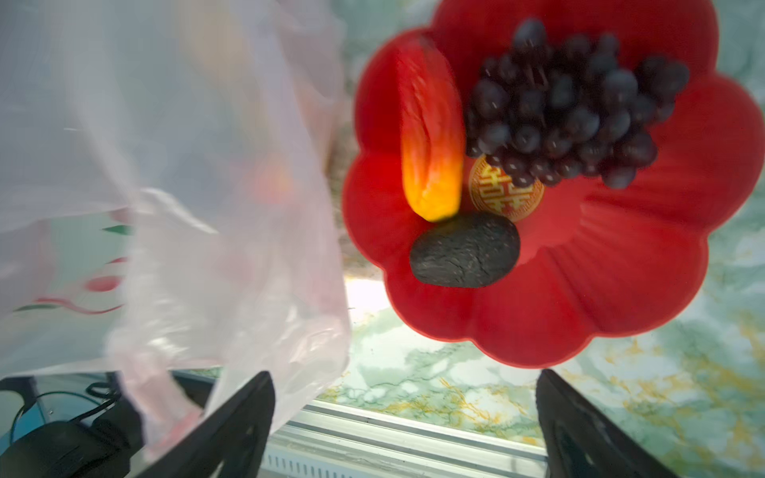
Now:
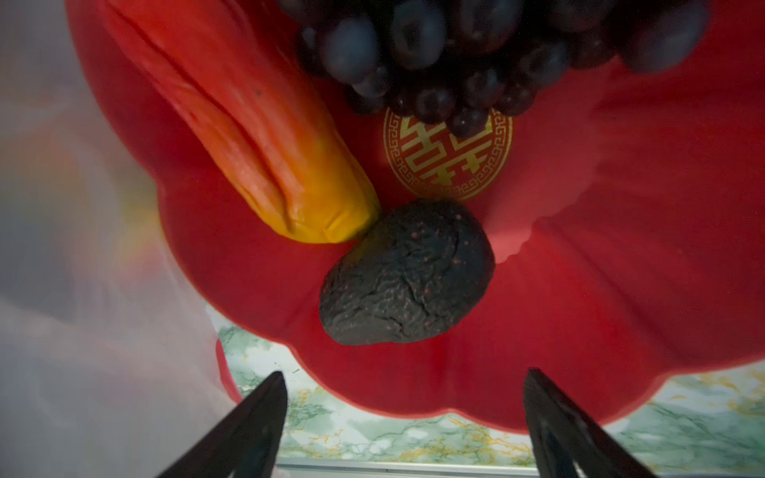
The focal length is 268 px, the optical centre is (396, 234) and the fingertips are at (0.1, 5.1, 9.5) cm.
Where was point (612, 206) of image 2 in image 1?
[583, 250]
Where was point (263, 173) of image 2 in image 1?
[424, 167]
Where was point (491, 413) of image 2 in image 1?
[493, 348]
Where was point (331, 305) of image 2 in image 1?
[425, 250]
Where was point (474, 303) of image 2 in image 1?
[504, 274]
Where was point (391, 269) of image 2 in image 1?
[472, 238]
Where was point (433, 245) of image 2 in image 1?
[498, 232]
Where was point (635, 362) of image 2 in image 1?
[578, 330]
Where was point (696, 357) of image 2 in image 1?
[611, 331]
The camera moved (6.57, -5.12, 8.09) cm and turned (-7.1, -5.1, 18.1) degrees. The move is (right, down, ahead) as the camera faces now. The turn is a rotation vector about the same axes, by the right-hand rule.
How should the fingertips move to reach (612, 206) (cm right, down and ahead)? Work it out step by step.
Match in image 1: (583, 250)
Lens distortion: small, but non-square pixels can throw off triangulation
Depth: about 11.7 cm
Right of the camera = (x - centre x) * depth / focal length = (612 - 396) * 11.7 / 268 = 9.4 cm
Down from the camera = (y - centre y) * depth / focal length = (206 - 234) * 11.7 / 268 = -1.2 cm
Offset = (right, down, depth) - fingertips = (9.4, -1.2, 11.7) - (0.1, 5.1, 9.5) = (9.3, -6.3, 2.2) cm
Between the fingers? no
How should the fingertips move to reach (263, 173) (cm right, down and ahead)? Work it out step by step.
Match in image 1: (424, 167)
Lens distortion: small
With the camera's turn undone = (424, 167) rotated by (7.1, 5.1, -18.1) degrees = (421, 120)
Parallax in x = 421 - 263 = 158 px
Pixels from centre = 421 - 396 = 25 px
Depth = (focal length * move right - pixels from centre * move ahead) / parallax = (268 * 6.57 - 25 * 8.09) / 158 = (1760.76 - 202.25) / 158 = 1558.51 / 158 = 9.9 cm
Right of the camera = (x - centre x) * depth / focal length = (263 - 396) * 9.9 / 268 = -4.9 cm
Down from the camera = (y - centre y) * depth / focal length = (173 - 234) * 9.9 / 268 = -2.3 cm
Offset = (right, down, depth) - fingertips = (-4.9, -2.3, 9.9) - (0.1, 5.1, 9.5) = (-5.0, -7.4, 0.4) cm
Between the fingers? no
